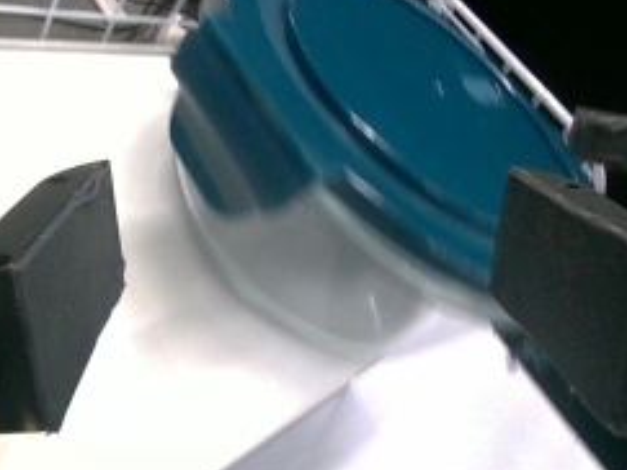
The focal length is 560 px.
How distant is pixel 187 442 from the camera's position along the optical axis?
1.133ft

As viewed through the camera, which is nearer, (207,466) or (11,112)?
(207,466)

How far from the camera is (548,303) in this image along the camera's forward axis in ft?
0.328

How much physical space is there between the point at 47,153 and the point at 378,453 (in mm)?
336

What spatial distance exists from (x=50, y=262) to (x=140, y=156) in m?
0.400

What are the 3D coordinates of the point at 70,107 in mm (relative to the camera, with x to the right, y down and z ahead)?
(-200, -105, 442)

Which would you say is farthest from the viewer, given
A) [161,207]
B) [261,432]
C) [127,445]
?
[161,207]

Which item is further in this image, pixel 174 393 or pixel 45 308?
pixel 174 393

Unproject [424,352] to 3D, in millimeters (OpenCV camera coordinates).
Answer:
(102, 109, 533)

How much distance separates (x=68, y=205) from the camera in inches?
3.37

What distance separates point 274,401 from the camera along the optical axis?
0.400 m

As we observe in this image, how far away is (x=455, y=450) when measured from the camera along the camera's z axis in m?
0.480

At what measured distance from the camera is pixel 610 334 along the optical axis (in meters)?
0.086

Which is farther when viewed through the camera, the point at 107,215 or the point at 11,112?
the point at 11,112

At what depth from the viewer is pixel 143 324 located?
0.373 m

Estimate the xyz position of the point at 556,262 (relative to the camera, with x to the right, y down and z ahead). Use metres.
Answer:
(0.040, 0.004, 0.097)

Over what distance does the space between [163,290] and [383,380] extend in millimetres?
202

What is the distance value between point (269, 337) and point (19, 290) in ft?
1.207

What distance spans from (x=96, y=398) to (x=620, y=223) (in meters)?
0.312

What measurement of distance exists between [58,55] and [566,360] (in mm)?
492

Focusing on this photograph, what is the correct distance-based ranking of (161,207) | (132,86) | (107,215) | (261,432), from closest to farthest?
(107,215)
(261,432)
(161,207)
(132,86)

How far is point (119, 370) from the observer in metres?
0.345

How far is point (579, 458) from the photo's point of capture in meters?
0.571
